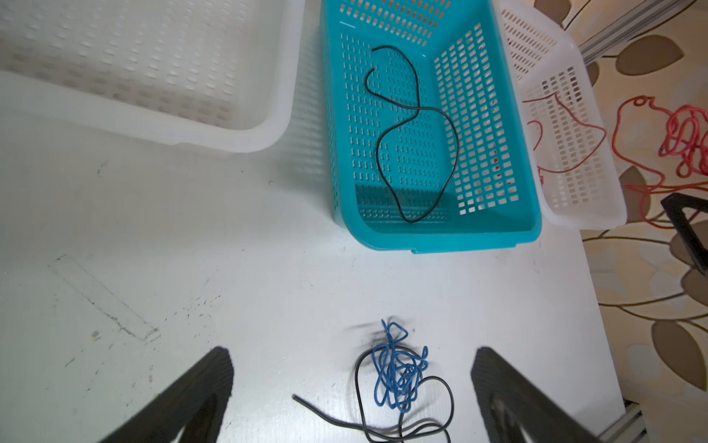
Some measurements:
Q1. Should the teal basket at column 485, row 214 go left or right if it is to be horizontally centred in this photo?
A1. Left.

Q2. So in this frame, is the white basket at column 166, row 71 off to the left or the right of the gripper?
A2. Left.

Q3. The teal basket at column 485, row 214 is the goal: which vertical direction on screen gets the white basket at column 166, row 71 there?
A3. Down.

